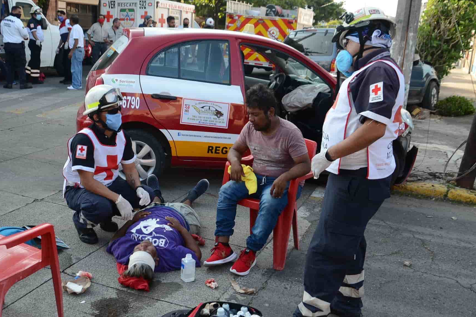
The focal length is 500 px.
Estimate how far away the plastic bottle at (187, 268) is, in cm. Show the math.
Endpoints: (187, 253), (187, 282)
Actual size: about 21.4 cm
Apparent size = 282 - 253 = 29 px
Depth = focal length * actual size / apparent size = 500 * 21.4 / 29 = 369.0 cm
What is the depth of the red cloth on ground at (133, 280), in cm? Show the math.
Endpoints: (116, 266), (149, 288)
Actual size: about 28.1 cm
Apparent size = sqrt((149 - 116)^2 + (288 - 266)^2) = 40 px
Depth = focal length * actual size / apparent size = 500 * 28.1 / 40 = 351.2 cm
